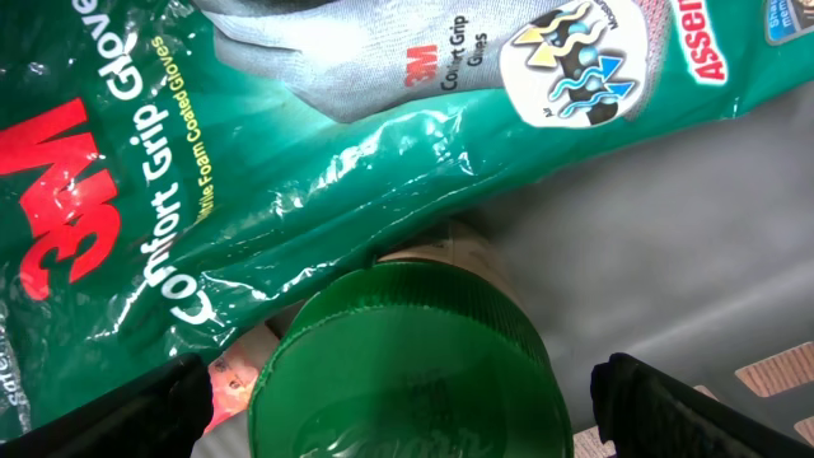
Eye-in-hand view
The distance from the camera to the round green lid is 7.6 cm.
